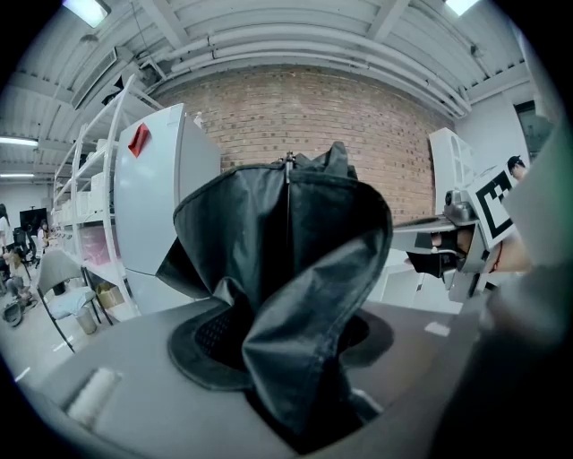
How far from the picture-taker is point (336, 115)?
100.4 centimetres

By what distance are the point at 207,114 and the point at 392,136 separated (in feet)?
6.170

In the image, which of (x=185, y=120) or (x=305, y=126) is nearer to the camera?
(x=185, y=120)

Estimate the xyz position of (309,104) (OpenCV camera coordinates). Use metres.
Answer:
(0.226, -1.131, 0.984)

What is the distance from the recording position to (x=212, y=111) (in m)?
0.963

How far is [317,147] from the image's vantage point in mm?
1044

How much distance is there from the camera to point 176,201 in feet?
1.655

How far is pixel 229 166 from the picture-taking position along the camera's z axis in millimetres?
1046

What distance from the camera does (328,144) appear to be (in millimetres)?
1042

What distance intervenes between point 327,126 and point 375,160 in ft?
1.821

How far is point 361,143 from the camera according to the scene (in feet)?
3.432

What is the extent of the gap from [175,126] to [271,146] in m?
0.754

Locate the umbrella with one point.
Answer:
(286, 261)

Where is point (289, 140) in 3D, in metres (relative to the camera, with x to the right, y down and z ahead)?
(0.041, -0.734, 1.030)

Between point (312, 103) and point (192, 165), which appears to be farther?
point (312, 103)

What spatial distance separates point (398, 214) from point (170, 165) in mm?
1815

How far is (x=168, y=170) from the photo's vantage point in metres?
0.458

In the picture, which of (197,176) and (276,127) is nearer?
(197,176)
